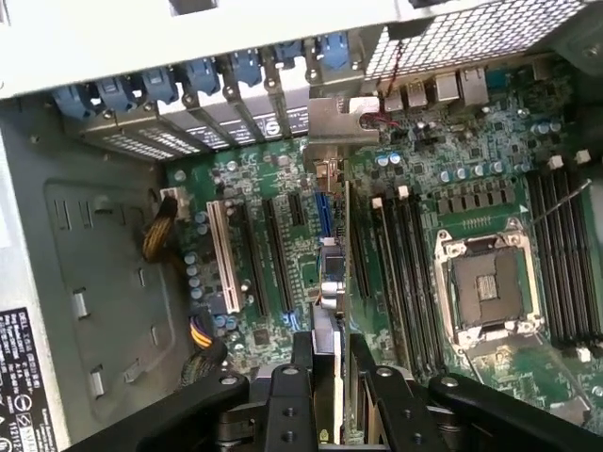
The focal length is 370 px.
How broad is the processor socket @ (489, 282)? Roughly is fine. Answer: Approximately 77 mm
Out of the main board @ (471, 169) and the blue clips @ (203, 75), which one is the farther away? Answer: The main board
